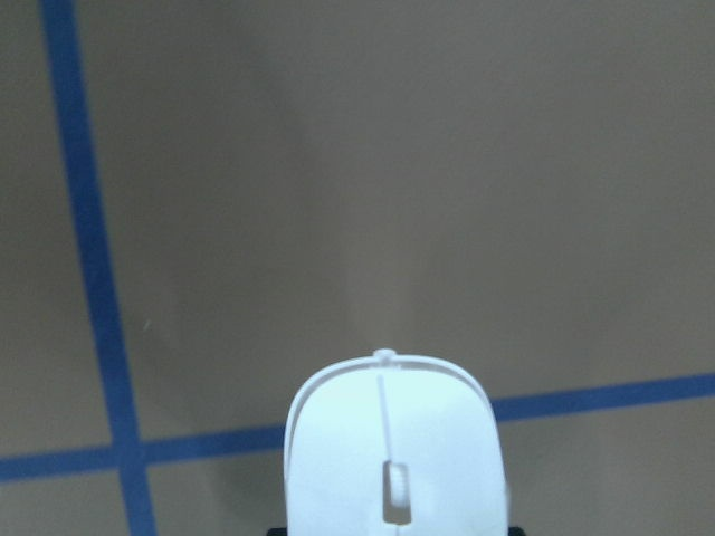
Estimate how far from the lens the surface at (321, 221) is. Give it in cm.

About 18.5 cm.

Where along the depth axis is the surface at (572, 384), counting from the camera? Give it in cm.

20.4 cm or so.

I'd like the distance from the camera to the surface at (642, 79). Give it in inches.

About 7.4 in.

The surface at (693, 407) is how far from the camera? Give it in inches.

The surface at (693, 407) sits about 8.3 in away.

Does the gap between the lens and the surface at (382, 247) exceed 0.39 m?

no

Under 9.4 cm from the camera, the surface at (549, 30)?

no

